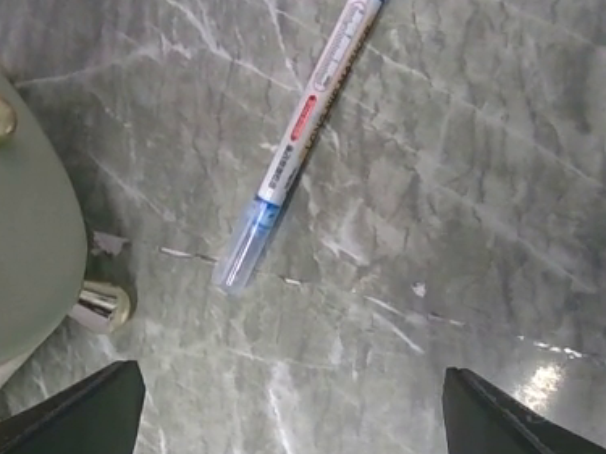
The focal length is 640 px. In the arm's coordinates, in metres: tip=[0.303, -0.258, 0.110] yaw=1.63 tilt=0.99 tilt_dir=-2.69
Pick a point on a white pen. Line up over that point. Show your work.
White pen: at (233, 269)
Going straight down, the gripper lands at: (436, 353)
Error right in the picture ≈ -0.085 m
Error up in the picture ≈ 0.033 m
Picture right, in the arm's axes = (cos(yaw), sin(yaw)) = (cos(1.63), sin(1.63)) = (-0.059, 0.998)
Picture up, in the arm's axes = (-sin(yaw), cos(yaw)) = (-0.998, -0.059)
Move = error right · picture right + error up · picture up = -0.085 · (-0.059, 0.998) + 0.033 · (-0.998, -0.059) = (-0.028, -0.087) m
Goal = tip + move = (0.303, -0.258) + (-0.028, -0.087) = (0.275, -0.345) m
Length of the move = √((-0.028)² + (-0.087)²) = 0.091 m
Lined up to begin with (within 0.02 m)? 0.091 ≥ 0.02, so no
